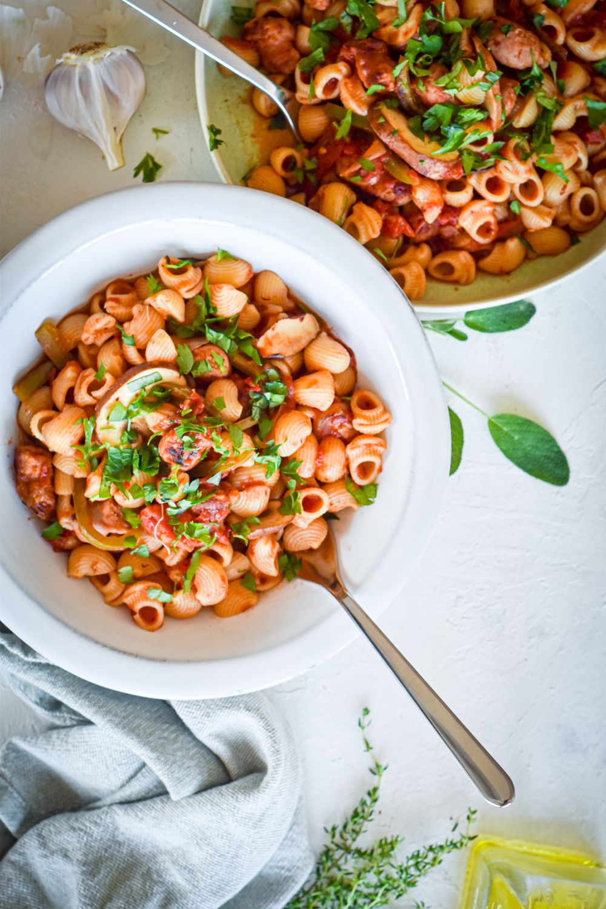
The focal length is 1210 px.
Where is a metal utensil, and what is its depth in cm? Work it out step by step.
Pixel: (411, 679)
Edge pixels: (308, 551), (509, 802)
Size in pixels = sqrt((509 - 308)^2 + (802 - 551)^2) = 322 px
Real size ≈ 12.8 cm
Distance = focal length * real size / size in pixels = 1210 * 12.8 / 322 = 48.1 cm
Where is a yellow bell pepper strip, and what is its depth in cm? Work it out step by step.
Pixel: (90, 529)
Edge pixels: (74, 500), (131, 548)
Size in pixels = sqrt((131 - 74)^2 + (548 - 500)^2) = 75 px
Real size ≈ 3.2 cm
Distance = focal length * real size / size in pixels = 1210 * 3.2 / 75 = 51.6 cm
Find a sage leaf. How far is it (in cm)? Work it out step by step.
Pixel: (529, 447)
Edge pixels: (489, 416), (568, 480)
Size in pixels = sqrt((568 - 489)^2 + (480 - 416)^2) = 102 px
Real size ≈ 5.2 cm
Distance = focal length * real size / size in pixels = 1210 * 5.2 / 102 = 61.7 cm
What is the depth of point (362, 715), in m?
0.62
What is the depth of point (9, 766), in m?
0.61
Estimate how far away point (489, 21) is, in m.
0.55
